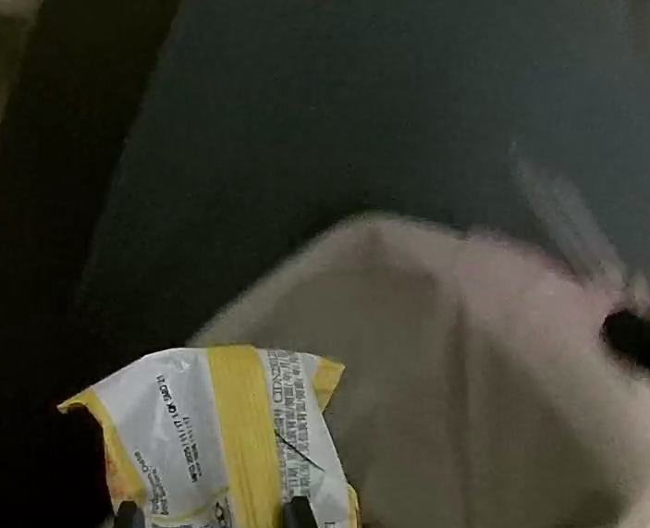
Input: Guess how far the spot at pixel 224,32 is from the lens.
Output: The camera depth at the spot at pixel 224,32 is 26.9 cm.
Input: What's the depth to the spot at pixel 253,309?
Output: The spot at pixel 253,309 appears at a camera distance of 38.7 cm.
Input: The spot at pixel 148,15 is it farther from camera than the spot at pixel 214,502?
Output: Yep.
Input: Does the gap between the lens and the spot at pixel 264,15 exceed 50 cm?
Output: Nope.
